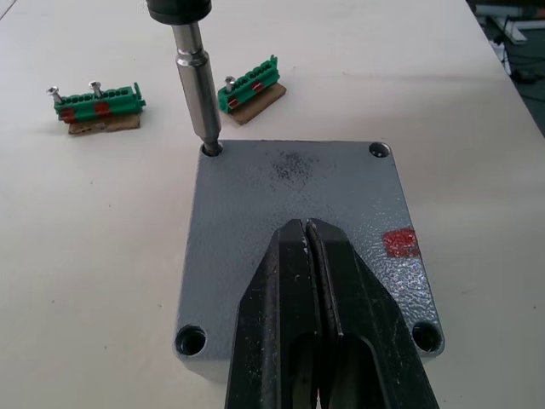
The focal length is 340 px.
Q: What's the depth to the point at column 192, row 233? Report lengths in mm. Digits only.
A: 103
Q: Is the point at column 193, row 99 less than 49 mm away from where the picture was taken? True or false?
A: False
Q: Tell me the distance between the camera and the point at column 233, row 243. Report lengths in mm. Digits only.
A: 101
